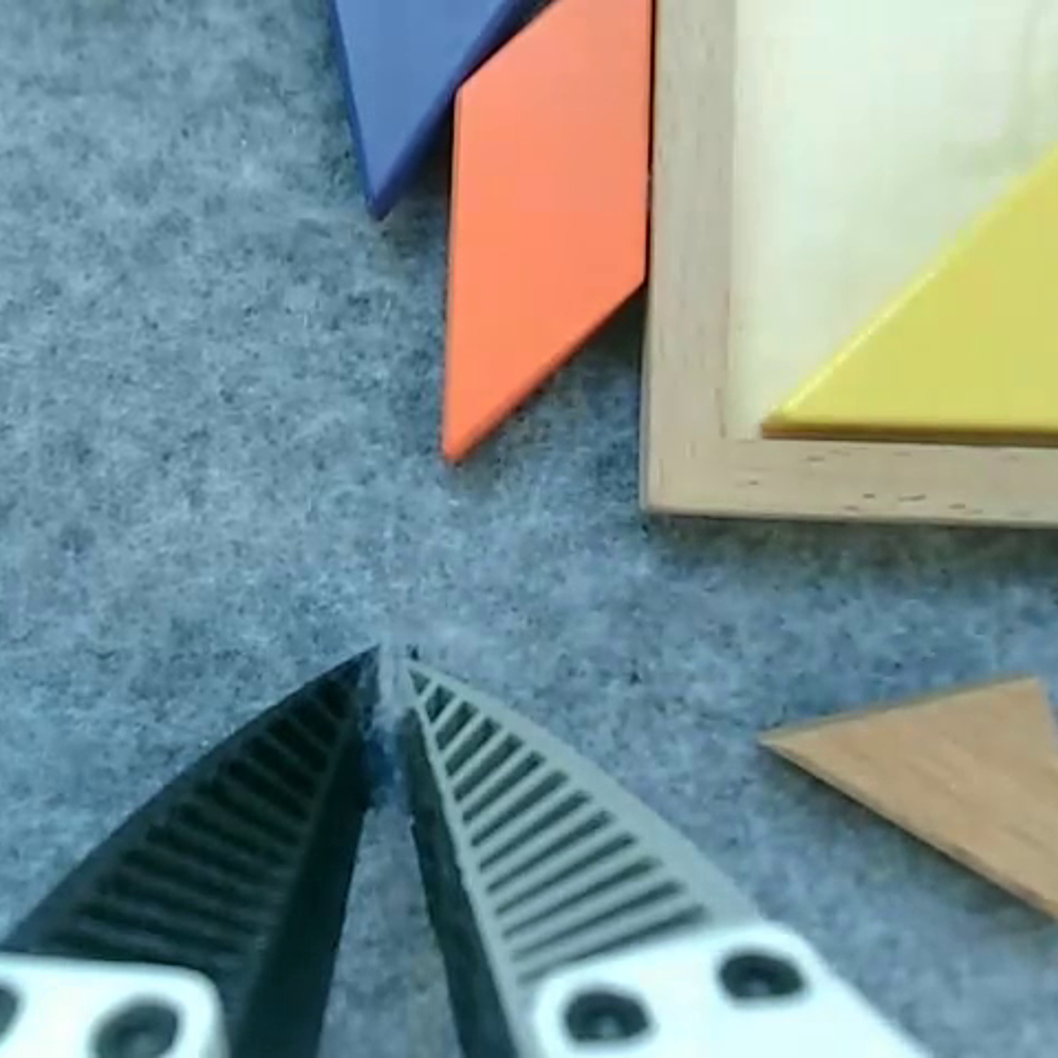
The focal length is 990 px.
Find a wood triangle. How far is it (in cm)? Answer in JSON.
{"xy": [951, 772], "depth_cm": 11.8}
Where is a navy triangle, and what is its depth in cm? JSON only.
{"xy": [413, 67], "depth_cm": 12.5}
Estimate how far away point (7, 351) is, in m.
0.14
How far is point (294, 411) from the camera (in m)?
0.13
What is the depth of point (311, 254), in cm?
13.5
